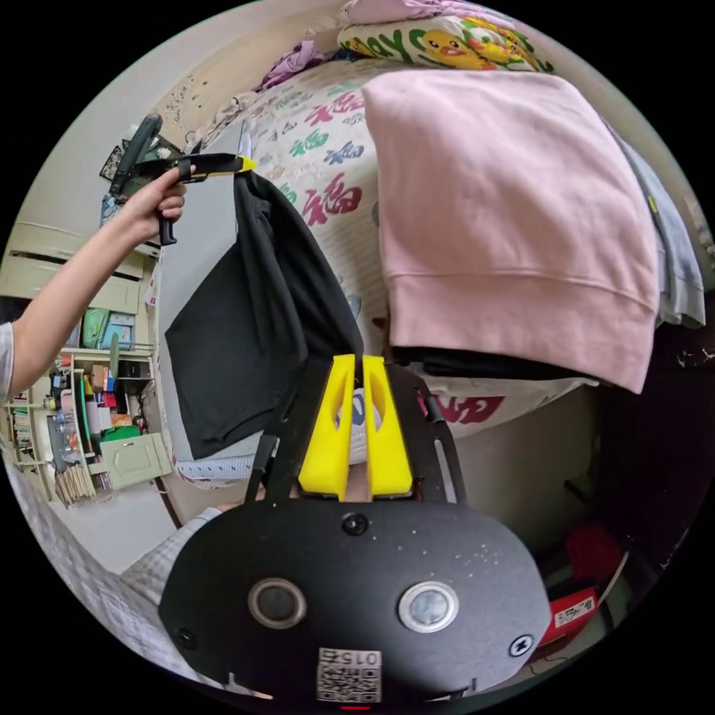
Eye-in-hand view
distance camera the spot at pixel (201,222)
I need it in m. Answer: 0.552 meters
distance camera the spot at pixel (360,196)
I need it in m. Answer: 0.352 meters
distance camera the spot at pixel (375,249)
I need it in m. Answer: 0.349 meters
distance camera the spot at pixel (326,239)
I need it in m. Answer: 0.378 meters
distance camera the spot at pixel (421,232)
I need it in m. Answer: 0.223 meters
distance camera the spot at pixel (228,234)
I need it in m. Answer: 0.479 meters
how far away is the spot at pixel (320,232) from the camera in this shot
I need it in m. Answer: 0.384 meters
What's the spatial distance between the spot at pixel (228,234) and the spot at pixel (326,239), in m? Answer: 0.363 meters
